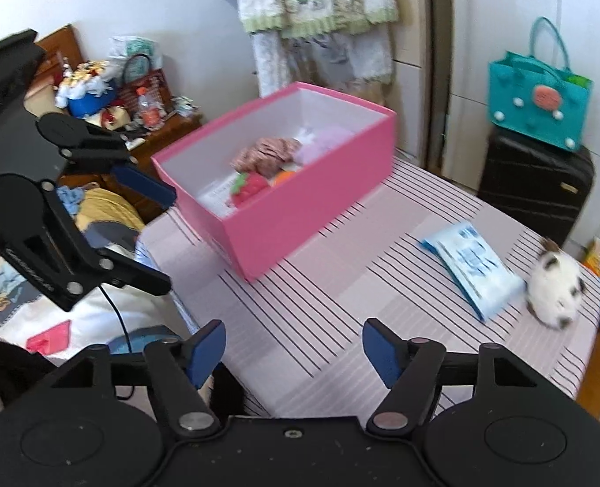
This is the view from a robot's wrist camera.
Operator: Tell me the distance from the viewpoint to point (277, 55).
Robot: Approximately 36.5 inches.
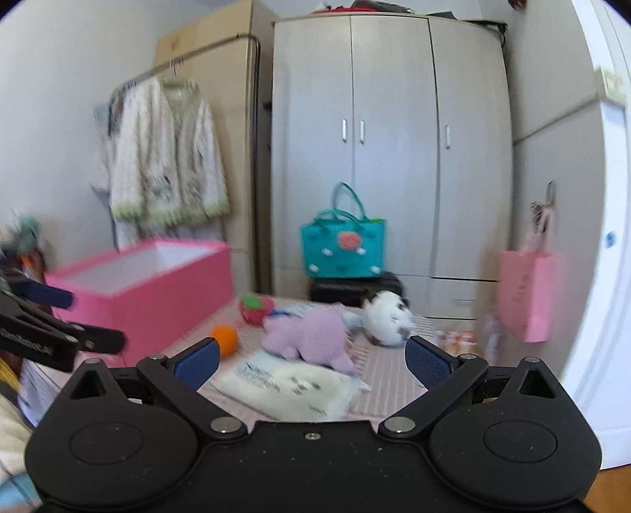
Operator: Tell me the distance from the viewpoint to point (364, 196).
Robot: Approximately 43.8 inches.
